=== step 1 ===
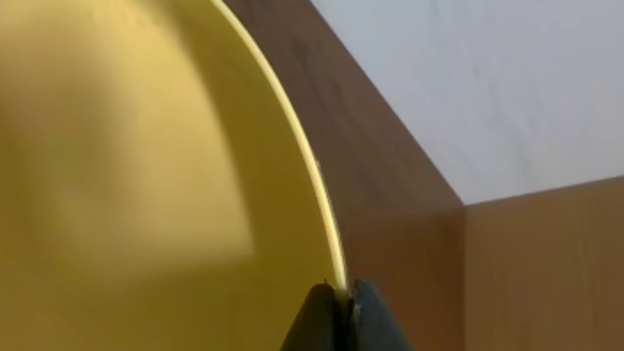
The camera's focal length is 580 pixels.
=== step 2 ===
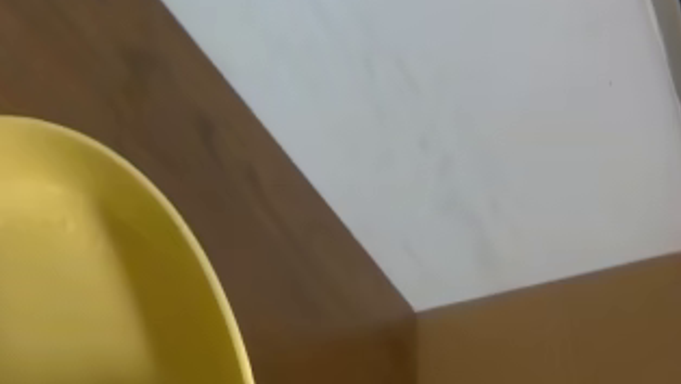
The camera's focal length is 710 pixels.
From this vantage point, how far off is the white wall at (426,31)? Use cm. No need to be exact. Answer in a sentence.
The white wall at (426,31) has a depth from the camera of 64 centimeters.
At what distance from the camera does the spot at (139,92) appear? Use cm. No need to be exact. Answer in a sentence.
The camera is separated from the spot at (139,92) by 55 centimeters.
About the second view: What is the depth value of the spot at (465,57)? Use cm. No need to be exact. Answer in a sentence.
The depth of the spot at (465,57) is 66 centimeters.
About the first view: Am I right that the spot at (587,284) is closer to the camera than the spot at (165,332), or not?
No
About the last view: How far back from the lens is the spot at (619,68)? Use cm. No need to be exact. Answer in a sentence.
The spot at (619,68) appears at a camera distance of 67 centimeters.
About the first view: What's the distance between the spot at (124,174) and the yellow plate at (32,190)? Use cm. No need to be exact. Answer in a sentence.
Going straight from the spot at (124,174) to the yellow plate at (32,190) covers 3 centimeters.
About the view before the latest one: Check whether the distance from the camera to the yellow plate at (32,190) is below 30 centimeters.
Yes
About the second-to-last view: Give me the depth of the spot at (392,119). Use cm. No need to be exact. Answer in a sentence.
The camera is separated from the spot at (392,119) by 80 centimeters.
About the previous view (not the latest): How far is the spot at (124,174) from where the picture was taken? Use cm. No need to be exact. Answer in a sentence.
The depth at the spot at (124,174) is 14 centimeters.
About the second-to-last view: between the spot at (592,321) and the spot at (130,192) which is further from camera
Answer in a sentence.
Between the spot at (592,321) and the spot at (130,192), the one lying at greater depth is the spot at (592,321).
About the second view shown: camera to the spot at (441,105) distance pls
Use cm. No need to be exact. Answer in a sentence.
Relative to the camera, the spot at (441,105) sits at a depth of 71 centimeters.
